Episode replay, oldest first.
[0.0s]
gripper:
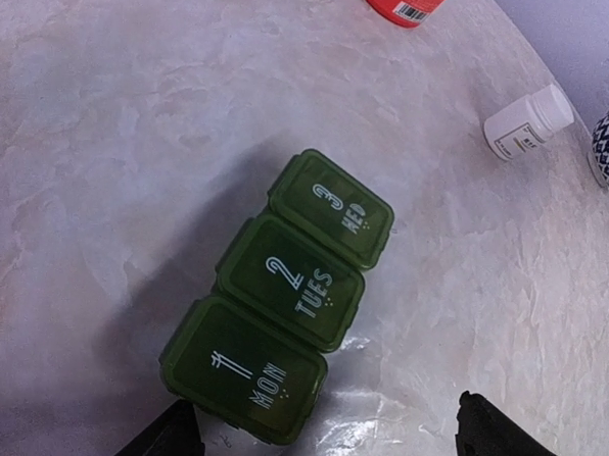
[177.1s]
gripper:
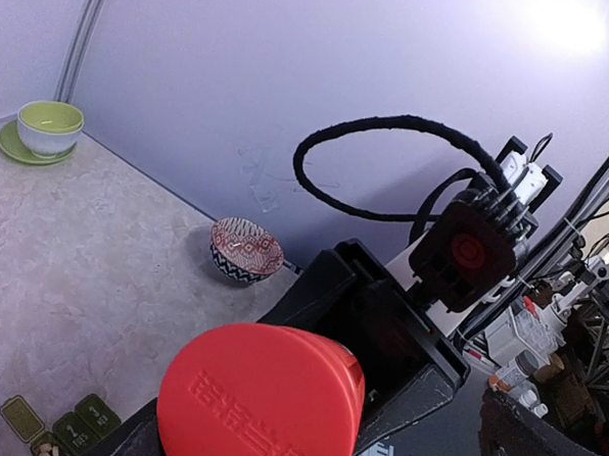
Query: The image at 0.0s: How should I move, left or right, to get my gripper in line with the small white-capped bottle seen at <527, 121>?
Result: Right.
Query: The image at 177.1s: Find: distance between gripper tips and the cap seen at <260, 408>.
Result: About 27 mm.
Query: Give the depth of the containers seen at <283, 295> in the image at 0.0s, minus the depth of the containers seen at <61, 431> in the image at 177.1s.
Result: -120 mm.
